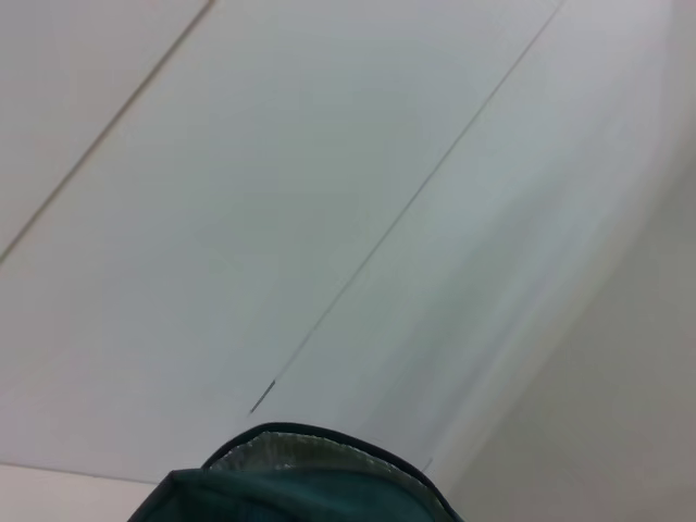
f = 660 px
Input: Point (345,178): more than 50 cm from the lens or not? Reply YES or NO.
Output: YES
Input: Point (642,57): more than 300 cm from the lens or not? Reply YES or NO.
Output: NO
Input: Point (552,148): more than 60 cm from the lens or not? Reply YES or NO.
Output: YES
Input: Point (394,246): more than 32 cm from the lens or not? Reply YES or NO.
Output: YES
Input: Point (345,28): more than 29 cm from the lens or not? Reply YES or NO.
Output: YES
Input: Point (485,22): more than 200 cm from the lens or not? Reply YES or NO.
Output: NO
Input: Need depth of point (594,212) from the camera. Give it in centimetres.
Output: 132.2
Input: What is the direct line distance between point (642,57) and point (552,148)? Give it in centimetres.
Output: 23.3
